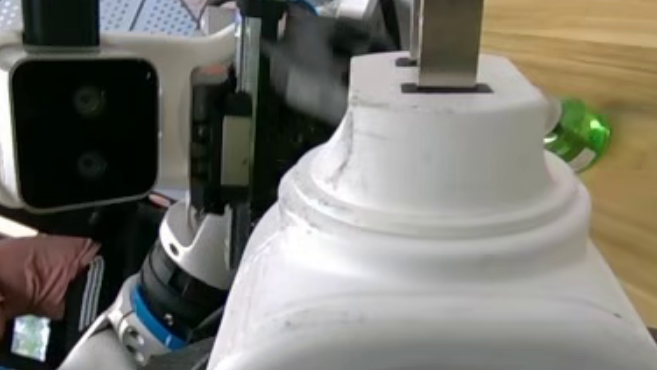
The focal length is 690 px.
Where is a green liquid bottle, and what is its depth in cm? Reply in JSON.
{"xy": [577, 141], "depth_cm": 43.3}
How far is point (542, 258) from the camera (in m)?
0.074
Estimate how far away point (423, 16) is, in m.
0.076
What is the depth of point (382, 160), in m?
0.073
